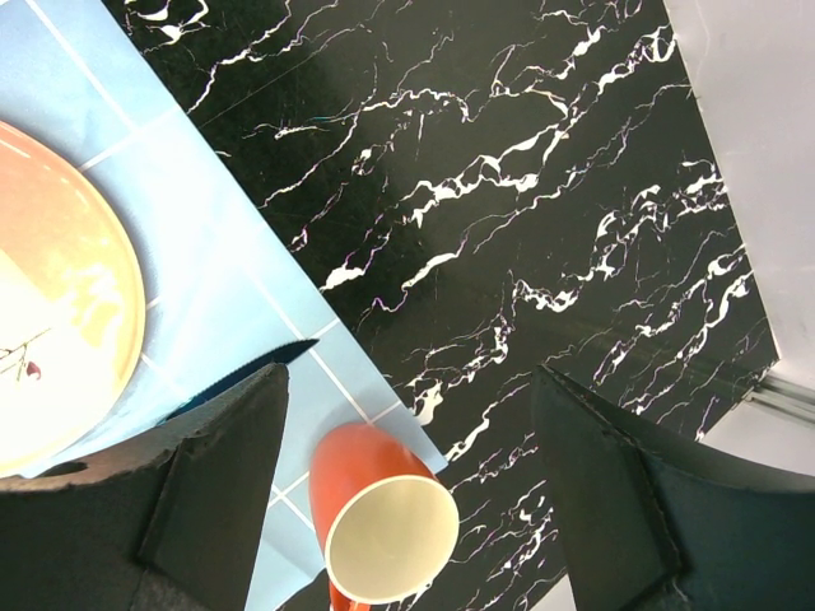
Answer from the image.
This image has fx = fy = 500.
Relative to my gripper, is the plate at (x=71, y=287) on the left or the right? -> Left.
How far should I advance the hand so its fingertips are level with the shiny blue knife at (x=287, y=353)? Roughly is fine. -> 5 inches.
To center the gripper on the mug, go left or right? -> Left.
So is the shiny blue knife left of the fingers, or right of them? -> Left.
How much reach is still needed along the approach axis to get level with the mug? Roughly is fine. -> 1 inch.
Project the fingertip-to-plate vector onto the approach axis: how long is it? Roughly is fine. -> 4 inches.
